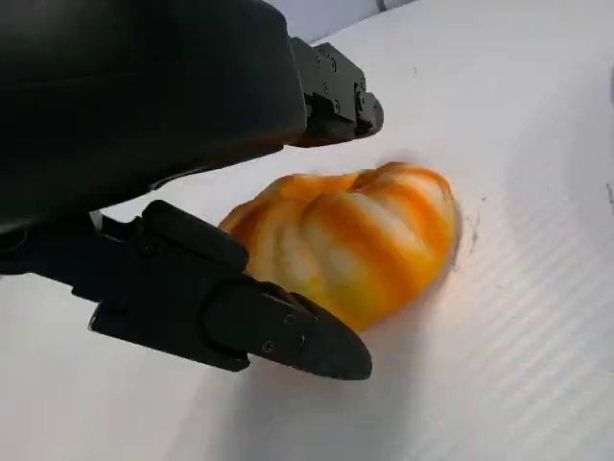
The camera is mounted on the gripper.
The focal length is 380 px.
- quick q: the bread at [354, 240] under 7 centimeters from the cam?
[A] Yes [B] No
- [B]
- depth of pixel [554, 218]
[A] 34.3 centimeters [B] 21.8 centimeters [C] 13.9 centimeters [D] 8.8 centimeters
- [C]
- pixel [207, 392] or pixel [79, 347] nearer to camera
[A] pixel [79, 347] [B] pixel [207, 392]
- [B]
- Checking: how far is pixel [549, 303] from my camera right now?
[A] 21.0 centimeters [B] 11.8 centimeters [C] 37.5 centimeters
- [B]
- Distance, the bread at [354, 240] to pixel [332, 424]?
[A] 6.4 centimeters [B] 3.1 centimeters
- [A]
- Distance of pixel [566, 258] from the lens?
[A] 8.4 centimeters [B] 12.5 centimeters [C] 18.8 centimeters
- [B]
